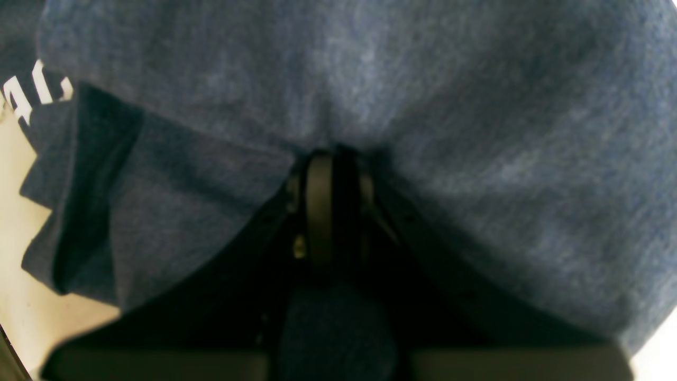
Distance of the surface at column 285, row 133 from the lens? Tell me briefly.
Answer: Close to 4.3 in.
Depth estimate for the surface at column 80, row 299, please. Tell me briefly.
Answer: 5.8 in.
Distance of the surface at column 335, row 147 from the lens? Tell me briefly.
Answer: Maybe 4.2 in.
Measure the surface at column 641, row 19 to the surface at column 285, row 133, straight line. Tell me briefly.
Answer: Approximately 5.1 in.
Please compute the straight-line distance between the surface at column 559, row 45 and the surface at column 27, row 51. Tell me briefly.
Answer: Best guess: 9.1 in.
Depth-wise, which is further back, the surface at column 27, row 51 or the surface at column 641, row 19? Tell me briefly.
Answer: The surface at column 27, row 51 is further.
